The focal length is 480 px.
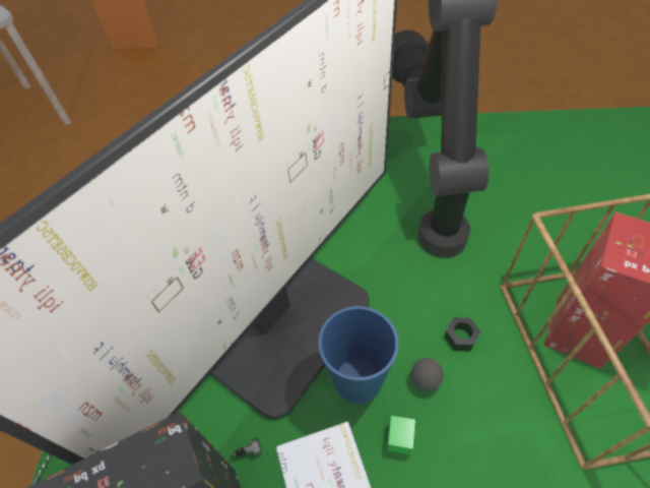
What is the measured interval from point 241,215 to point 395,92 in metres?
1.724

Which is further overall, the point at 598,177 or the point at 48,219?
the point at 598,177

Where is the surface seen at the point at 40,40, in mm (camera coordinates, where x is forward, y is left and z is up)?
(2427, 1433, 1024)

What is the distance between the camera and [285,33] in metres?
0.391

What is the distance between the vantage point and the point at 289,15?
390 mm

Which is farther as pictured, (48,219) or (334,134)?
(334,134)

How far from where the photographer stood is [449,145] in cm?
59.8

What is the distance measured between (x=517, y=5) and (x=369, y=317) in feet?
7.823

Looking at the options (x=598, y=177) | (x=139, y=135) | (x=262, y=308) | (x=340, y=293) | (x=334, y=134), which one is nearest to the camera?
(x=139, y=135)

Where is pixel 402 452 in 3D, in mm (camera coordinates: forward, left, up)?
(564, -91, -244)

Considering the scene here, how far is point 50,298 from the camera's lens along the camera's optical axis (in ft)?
1.040

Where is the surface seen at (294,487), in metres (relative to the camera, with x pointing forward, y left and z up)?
(0.393, 0.025, -0.198)

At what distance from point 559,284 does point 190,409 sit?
532 millimetres

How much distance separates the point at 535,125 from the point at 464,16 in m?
0.428

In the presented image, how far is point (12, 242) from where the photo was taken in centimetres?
27.7

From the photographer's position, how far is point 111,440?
44.9cm

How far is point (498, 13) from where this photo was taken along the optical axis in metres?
2.342

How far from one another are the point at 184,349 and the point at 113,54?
2268 millimetres

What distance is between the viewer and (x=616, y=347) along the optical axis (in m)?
0.565

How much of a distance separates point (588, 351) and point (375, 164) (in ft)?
1.187

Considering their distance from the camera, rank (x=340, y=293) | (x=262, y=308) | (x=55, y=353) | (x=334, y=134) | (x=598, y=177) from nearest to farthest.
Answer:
1. (x=55, y=353)
2. (x=334, y=134)
3. (x=262, y=308)
4. (x=340, y=293)
5. (x=598, y=177)

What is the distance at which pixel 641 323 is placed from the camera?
517 millimetres
